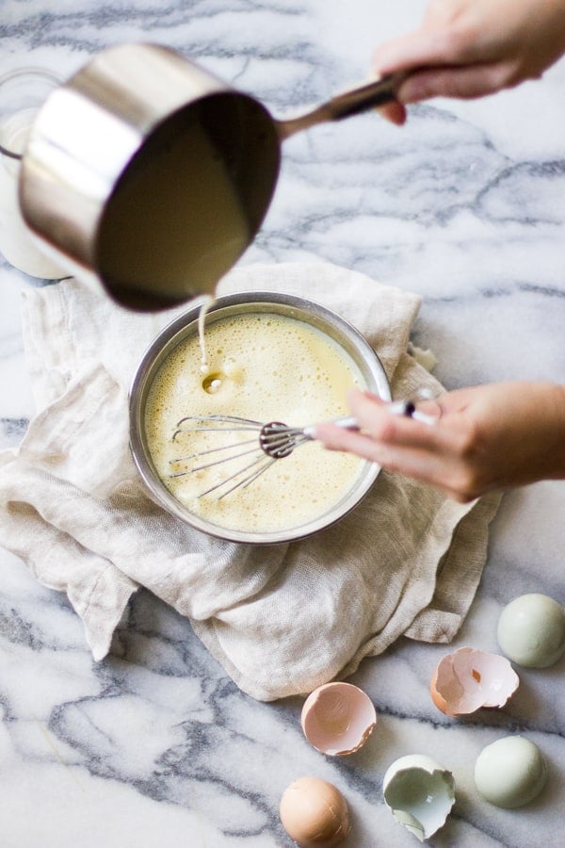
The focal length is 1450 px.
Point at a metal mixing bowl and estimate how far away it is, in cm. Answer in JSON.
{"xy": [231, 310], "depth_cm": 89.7}
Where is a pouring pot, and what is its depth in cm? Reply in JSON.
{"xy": [157, 173], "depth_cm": 74.0}
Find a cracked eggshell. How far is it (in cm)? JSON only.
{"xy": [472, 681], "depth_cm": 90.5}
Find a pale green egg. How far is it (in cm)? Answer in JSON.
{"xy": [510, 772], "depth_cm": 87.1}
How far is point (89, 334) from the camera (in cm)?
91.6
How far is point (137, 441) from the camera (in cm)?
86.2
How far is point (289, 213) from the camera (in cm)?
96.3
